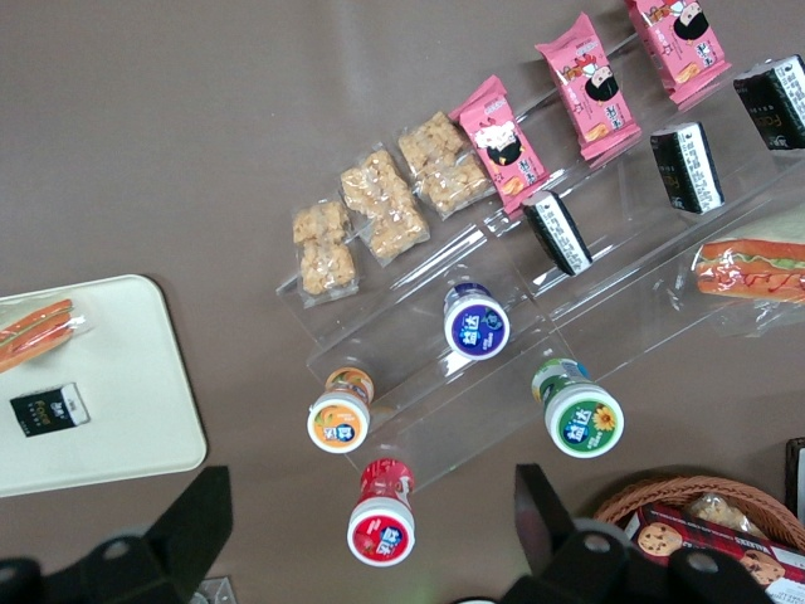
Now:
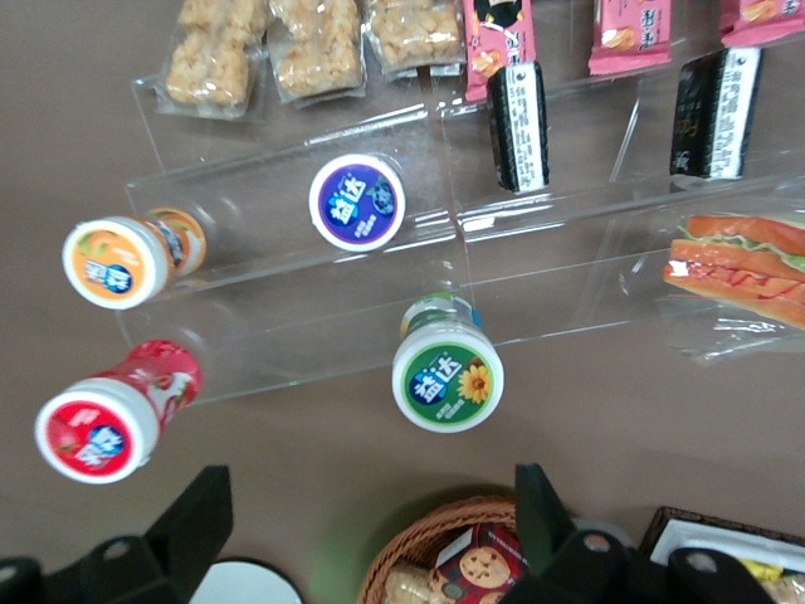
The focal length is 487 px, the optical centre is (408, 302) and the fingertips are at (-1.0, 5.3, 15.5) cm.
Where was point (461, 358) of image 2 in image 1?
[589, 407]
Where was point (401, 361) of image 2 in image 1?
[553, 423]
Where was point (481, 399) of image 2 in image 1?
[611, 427]
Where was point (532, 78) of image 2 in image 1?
[554, 204]
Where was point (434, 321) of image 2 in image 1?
[560, 389]
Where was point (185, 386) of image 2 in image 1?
[408, 484]
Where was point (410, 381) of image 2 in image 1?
[563, 432]
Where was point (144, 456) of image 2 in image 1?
[413, 537]
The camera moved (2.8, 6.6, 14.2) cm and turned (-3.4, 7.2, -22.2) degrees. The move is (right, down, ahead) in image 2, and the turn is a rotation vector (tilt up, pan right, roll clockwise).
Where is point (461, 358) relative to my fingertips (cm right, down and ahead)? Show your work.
Match in image 1: (589, 407)
Lens distortion: small
With the camera's turn undone = (589, 407) rotated by (3.4, -7.2, 22.2) degrees = (477, 421)
Shift in y = 421 − 358 = 63 px
Pixels from centre = 421 − 302 = 119 px
Depth = (focal length × move down − pixels from centre × move ahead) / shift = (487 × 6.6 − 119 × 14.2) / 63 = (3214.2 − 1689.8) / 63 = 1524.4 / 63 = 24.2 cm
Right of the camera = (x − centre x) × depth / focal length = (461 − 408) × 24.2 / 487 = 2.6 cm
Down from the camera = (y − centre y) × depth / focal length = (358 − 302) × 24.2 / 487 = 2.8 cm
Offset = (right, down, depth) − fingertips = (2.6, 2.8, 24.2) − (-1.0, 5.3, 15.5) = (3.6, -2.5, 8.7) cm
Between the fingers? no
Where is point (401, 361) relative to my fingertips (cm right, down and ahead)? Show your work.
Match in image 1: (553, 423)
Lens distortion: small
With the camera's turn undone = (553, 423) rotated by (3.4, -7.2, 22.2) degrees = (440, 423)
Shift in y = 423 − 361 = 62 px
Pixels from centre = 423 − 302 = 121 px
Depth = (focal length × move down − pixels from centre × move ahead) / shift = (487 × 6.6 − 121 × 14.2) / 62 = (3214.2 − 1718.2) / 62 = 1496 / 62 = 24.1 cm
Right of the camera = (x − centre x) × depth / focal length = (401 − 408) × 24.1 / 487 = -0.3 cm
Down from the camera = (y − centre y) × depth / focal length = (361 − 302) × 24.1 / 487 = 2.9 cm
Offset = (right, down, depth) − fingertips = (-0.3, 2.9, 24.1) − (-1.0, 5.3, 15.5) = (0.7, -2.4, 8.6) cm
Between the fingers? no
